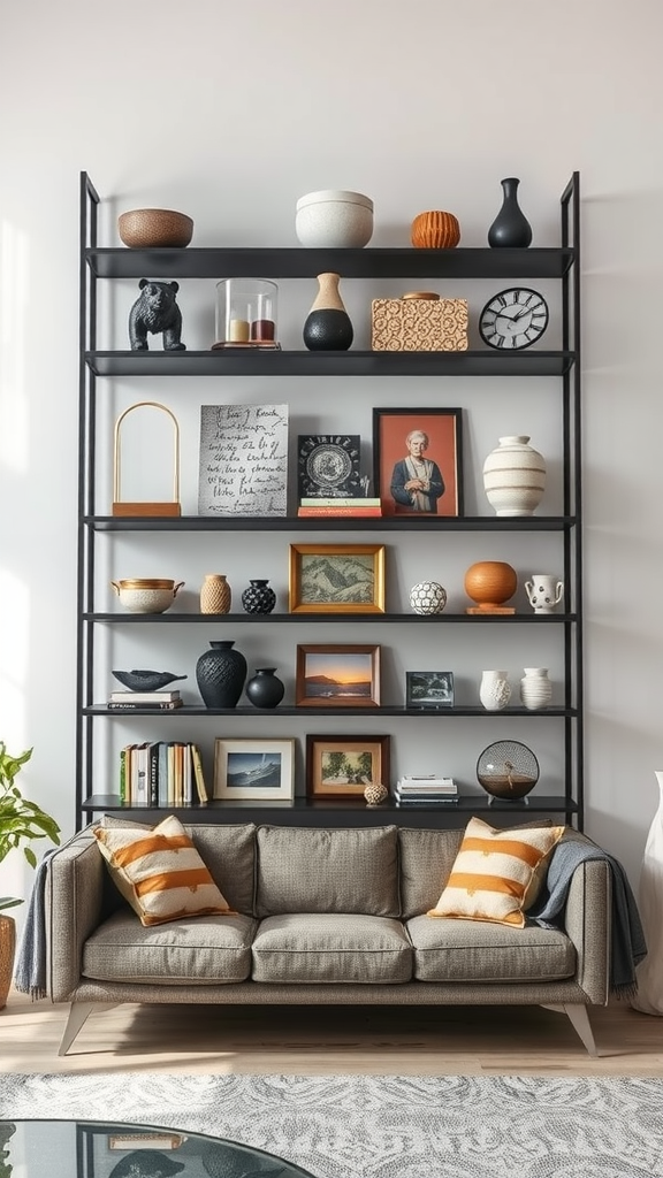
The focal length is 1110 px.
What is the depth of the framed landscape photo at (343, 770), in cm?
403.1
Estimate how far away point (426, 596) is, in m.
3.89
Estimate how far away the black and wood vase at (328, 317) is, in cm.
384.8
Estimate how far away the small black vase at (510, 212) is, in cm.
389.3
